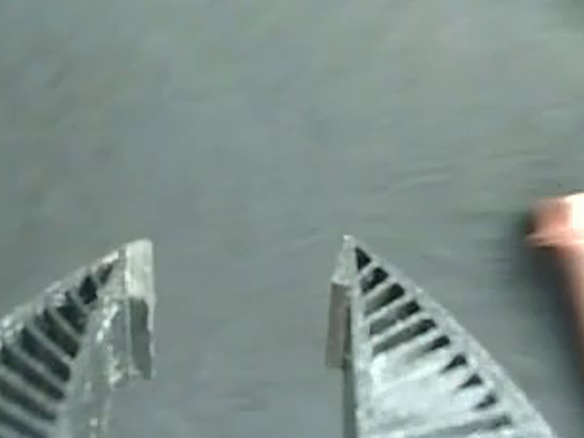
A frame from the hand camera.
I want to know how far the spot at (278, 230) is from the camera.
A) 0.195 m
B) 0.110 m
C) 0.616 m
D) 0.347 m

A) 0.195 m

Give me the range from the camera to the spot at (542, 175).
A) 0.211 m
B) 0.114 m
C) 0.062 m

A) 0.211 m

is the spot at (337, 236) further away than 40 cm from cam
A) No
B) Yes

A) No

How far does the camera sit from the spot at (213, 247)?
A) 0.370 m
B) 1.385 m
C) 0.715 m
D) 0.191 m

D) 0.191 m

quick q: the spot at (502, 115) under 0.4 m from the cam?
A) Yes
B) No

A) Yes

